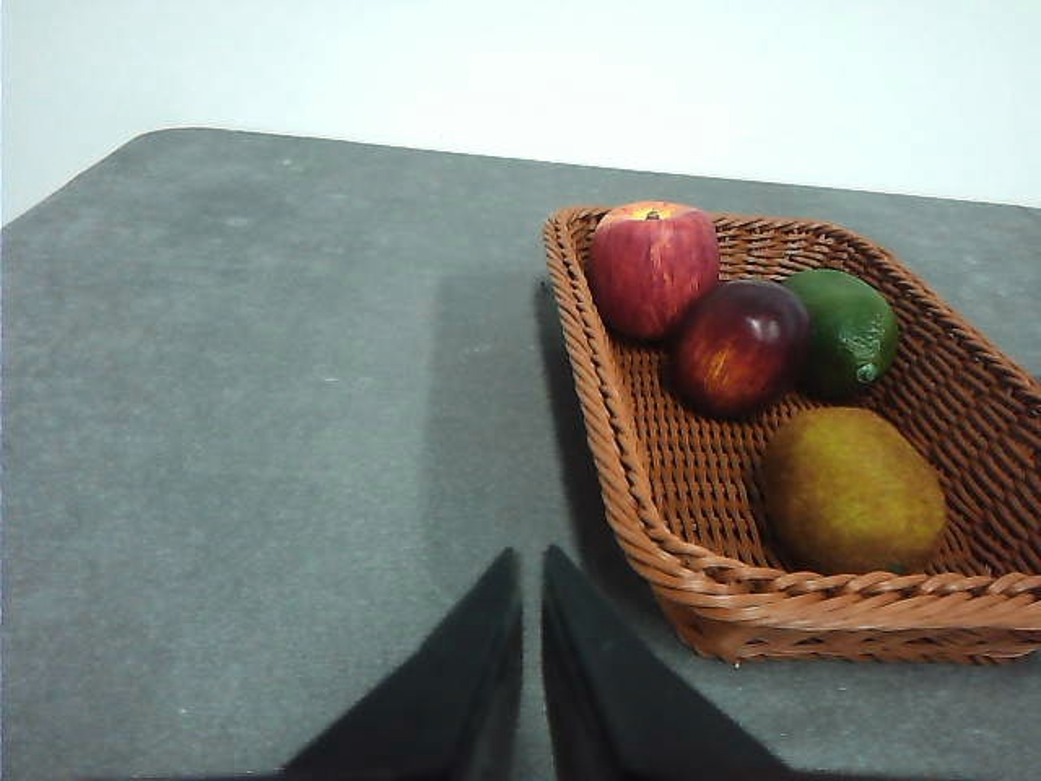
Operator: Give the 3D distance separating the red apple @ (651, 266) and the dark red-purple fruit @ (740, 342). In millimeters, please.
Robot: The straight-line distance between the red apple @ (651, 266) and the dark red-purple fruit @ (740, 342) is 66 mm.
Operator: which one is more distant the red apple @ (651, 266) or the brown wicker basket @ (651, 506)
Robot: For the red apple @ (651, 266) versus the brown wicker basket @ (651, 506), the deeper object is the red apple.
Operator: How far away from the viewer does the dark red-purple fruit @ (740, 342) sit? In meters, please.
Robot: The distance between the lens and the dark red-purple fruit @ (740, 342) is 0.32 m.
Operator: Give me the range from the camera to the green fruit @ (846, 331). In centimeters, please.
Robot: The z-distance from the camera to the green fruit @ (846, 331) is 35 cm.
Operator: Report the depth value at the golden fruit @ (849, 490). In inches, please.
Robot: In camera coordinates, the golden fruit @ (849, 490) has a depth of 10 in.
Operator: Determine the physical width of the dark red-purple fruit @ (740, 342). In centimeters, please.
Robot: Width-wise, the dark red-purple fruit @ (740, 342) comes in at 7 cm.
